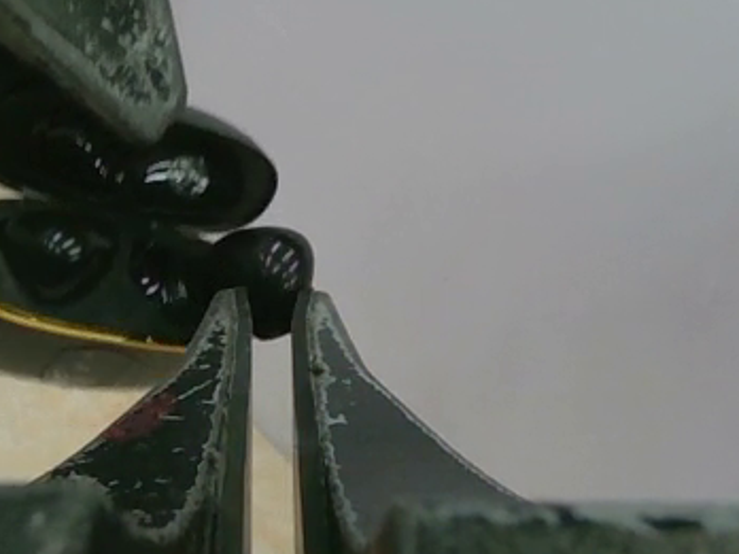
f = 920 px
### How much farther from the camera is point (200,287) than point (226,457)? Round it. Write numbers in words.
six centimetres

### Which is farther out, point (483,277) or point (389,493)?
point (483,277)

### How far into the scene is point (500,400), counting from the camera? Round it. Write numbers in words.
sixty-three centimetres

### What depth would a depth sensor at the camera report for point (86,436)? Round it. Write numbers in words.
fifty-seven centimetres

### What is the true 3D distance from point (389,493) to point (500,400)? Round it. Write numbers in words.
fifty-six centimetres

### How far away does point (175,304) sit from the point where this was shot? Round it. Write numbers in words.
fifteen centimetres

